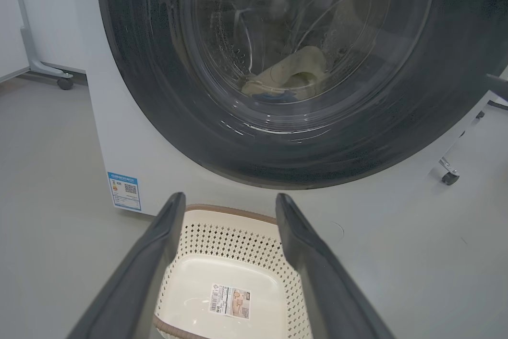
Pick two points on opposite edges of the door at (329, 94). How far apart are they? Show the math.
Actual size ~ 44.7 cm
Edges: (131, 94), (484, 94)
Size in the image = 484 - 131 = 353 px
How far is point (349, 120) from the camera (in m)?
0.349
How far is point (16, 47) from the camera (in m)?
0.906
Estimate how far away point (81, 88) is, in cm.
107.8
